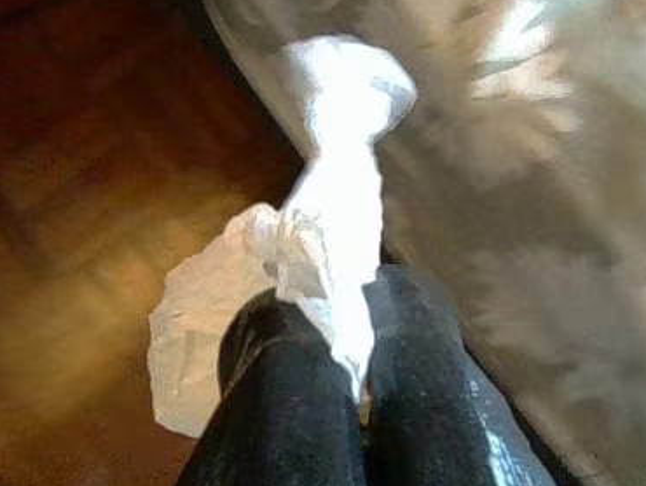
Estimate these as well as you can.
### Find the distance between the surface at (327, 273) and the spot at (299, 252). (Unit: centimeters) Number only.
0.4

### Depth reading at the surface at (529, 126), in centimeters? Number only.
34.2

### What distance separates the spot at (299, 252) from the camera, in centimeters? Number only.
8.1

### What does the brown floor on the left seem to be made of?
Wood, probably parquet

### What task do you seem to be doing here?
I seem to be picking up or carrying a crumpled, thin white item with my gripper.

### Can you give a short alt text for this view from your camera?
Two dark gripper fingers pinch a crumpled white item above a brown floor, beside a shiny brownish-grey surface.

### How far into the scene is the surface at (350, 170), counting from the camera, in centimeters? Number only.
9.1

